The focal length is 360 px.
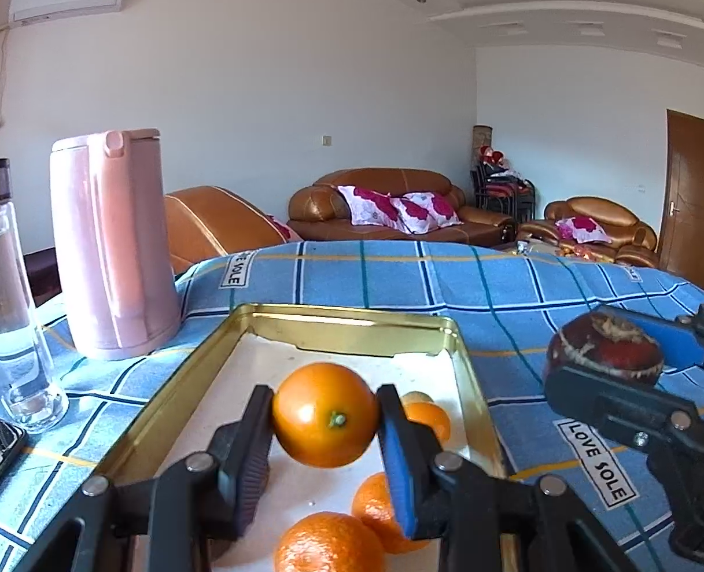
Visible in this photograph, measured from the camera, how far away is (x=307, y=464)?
0.313ft

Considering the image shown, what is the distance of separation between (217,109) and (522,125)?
3.61 meters

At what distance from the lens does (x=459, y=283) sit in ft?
1.41

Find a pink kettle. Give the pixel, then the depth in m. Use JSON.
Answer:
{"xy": [112, 246], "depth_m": 0.228}

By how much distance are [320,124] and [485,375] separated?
2.88m

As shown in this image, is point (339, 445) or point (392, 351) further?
point (392, 351)

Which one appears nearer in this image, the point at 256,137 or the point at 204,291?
the point at 204,291

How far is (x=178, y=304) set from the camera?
37.9 cm

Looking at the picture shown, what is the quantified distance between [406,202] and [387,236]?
2.099 feet

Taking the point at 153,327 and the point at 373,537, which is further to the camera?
the point at 153,327

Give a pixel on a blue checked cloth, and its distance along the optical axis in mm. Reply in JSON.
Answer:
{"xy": [507, 287], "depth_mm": 427}

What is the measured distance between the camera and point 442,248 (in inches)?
18.44

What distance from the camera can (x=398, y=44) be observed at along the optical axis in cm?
306.0

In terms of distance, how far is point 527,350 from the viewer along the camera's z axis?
345 mm

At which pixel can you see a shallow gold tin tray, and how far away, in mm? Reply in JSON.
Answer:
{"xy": [352, 318], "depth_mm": 313}

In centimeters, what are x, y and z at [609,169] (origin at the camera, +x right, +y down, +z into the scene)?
(300.9, -137.8, 313.5)

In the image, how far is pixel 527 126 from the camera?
12.357 ft

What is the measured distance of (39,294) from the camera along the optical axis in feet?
4.07

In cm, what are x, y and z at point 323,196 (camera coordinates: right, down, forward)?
(-21.2, -67.8, 261.1)

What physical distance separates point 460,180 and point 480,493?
4.62 meters
